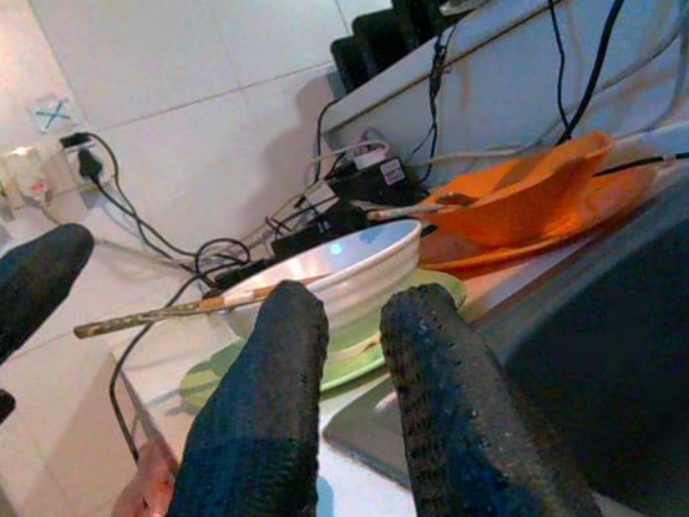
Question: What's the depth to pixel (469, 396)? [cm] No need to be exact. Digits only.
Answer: 7

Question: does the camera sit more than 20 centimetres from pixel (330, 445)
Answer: yes

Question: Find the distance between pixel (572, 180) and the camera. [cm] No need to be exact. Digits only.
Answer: 40

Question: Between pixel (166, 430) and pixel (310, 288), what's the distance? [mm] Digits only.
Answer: 172

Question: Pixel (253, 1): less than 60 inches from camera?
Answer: yes

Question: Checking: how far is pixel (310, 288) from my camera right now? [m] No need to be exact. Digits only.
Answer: 0.28

